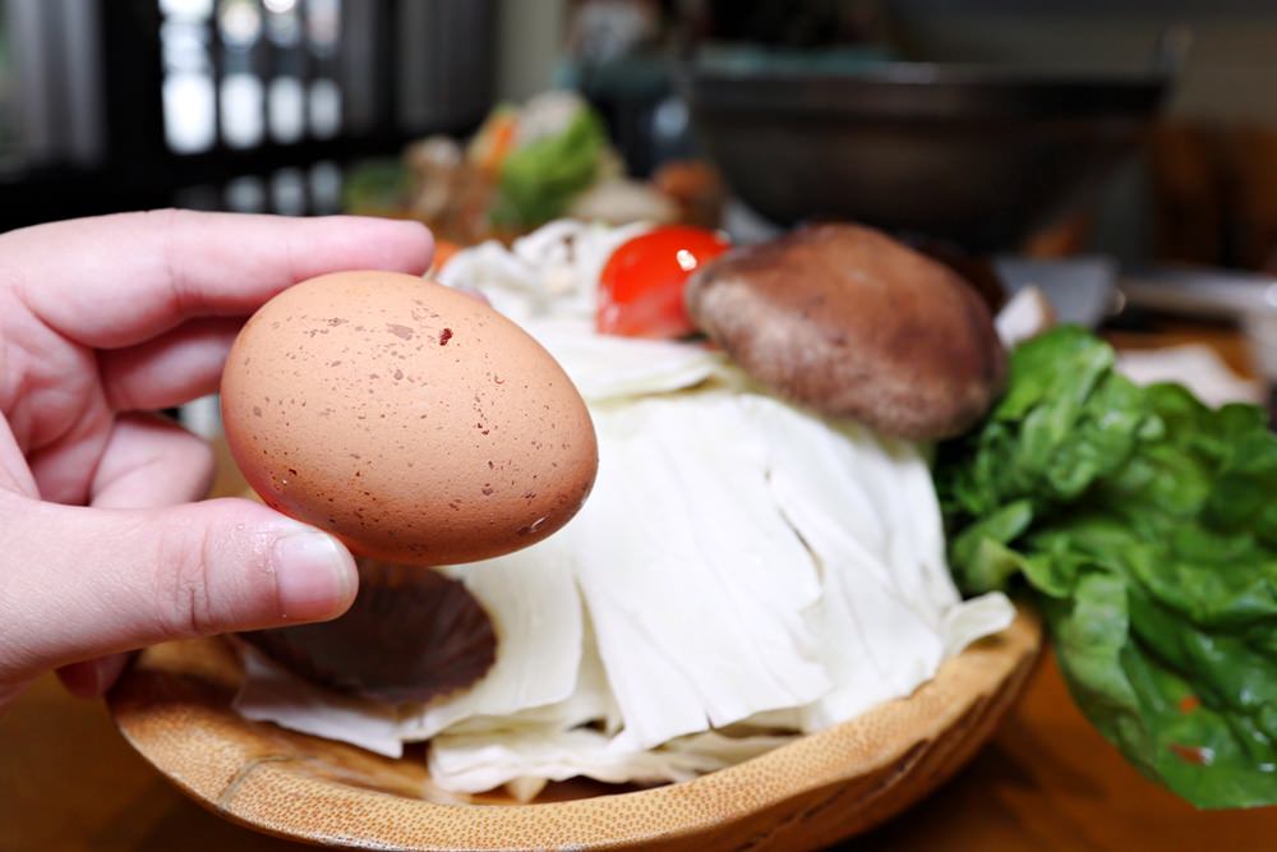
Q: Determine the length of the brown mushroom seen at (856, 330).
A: roughly 6.6 centimeters
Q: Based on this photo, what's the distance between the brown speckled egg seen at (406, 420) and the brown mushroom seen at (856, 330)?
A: roughly 10.6 centimeters
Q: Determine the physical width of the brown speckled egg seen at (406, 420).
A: roughly 4.7 centimeters
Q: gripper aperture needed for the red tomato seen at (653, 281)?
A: roughly 3.1 centimeters
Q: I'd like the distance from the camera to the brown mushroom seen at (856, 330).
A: roughly 34.8 centimeters
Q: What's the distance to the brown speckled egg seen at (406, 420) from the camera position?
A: roughly 28.4 centimeters
